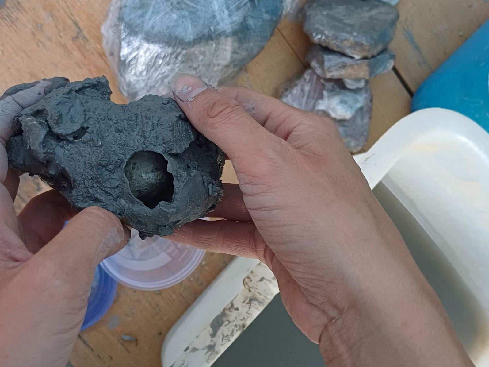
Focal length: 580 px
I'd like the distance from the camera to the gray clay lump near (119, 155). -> 304 mm
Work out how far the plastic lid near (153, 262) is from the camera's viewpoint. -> 477 mm
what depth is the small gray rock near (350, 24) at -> 437 mm
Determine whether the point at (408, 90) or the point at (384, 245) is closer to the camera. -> the point at (384, 245)
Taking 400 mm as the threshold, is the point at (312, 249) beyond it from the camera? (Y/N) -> N
